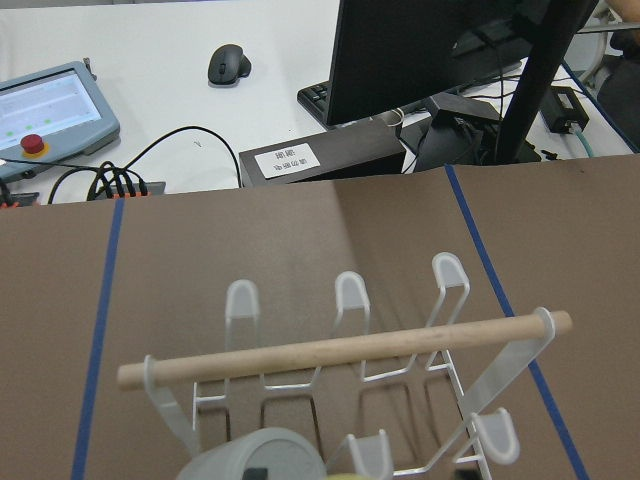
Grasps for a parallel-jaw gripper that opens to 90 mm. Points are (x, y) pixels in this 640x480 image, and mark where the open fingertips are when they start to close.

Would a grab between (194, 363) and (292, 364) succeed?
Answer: No

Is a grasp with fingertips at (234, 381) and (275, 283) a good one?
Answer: No

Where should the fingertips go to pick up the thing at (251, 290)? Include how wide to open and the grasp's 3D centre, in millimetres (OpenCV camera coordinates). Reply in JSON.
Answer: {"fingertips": [[214, 325], [277, 322]], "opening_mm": 41, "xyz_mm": [-50, 56, 304]}

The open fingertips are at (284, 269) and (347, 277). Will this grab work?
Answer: No

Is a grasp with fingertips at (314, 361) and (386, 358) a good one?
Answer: No

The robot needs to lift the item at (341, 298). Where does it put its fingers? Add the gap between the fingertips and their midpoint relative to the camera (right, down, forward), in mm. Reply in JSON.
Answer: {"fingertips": [[315, 307], [385, 321]], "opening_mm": 48, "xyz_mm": [20, 51, 312]}

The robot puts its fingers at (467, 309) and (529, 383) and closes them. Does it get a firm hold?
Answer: No

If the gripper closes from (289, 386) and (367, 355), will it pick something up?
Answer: No

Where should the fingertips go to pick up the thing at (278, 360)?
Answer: [[348, 328], [380, 406]]

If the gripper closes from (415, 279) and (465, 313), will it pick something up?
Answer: Yes

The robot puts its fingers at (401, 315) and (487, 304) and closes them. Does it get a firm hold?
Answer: Yes

